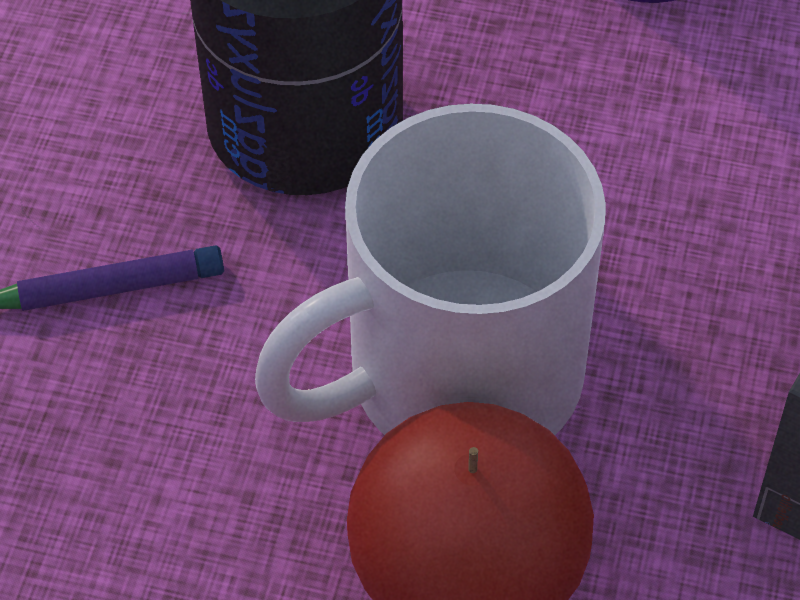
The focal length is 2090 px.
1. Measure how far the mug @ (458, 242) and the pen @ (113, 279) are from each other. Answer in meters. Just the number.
0.113
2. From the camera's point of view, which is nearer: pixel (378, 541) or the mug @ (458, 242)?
pixel (378, 541)
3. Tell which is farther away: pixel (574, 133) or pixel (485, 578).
pixel (574, 133)
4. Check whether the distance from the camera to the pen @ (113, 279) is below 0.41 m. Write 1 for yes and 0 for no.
0
